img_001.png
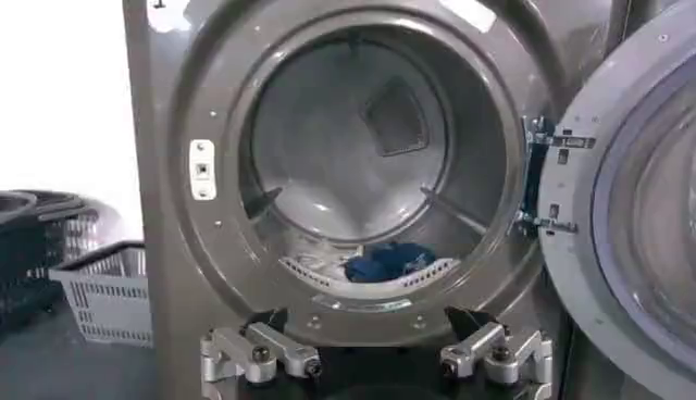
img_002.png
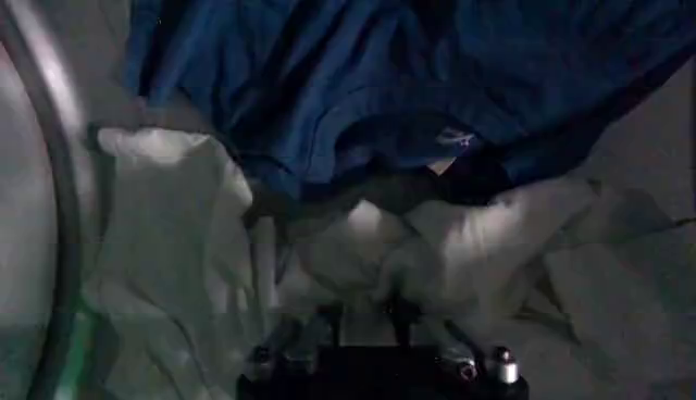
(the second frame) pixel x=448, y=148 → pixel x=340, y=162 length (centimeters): 4.8
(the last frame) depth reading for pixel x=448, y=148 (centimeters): 15.8
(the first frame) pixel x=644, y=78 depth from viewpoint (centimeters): 17.1
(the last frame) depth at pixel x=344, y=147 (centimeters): 16.3
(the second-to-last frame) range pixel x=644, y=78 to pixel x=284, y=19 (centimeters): 18.6
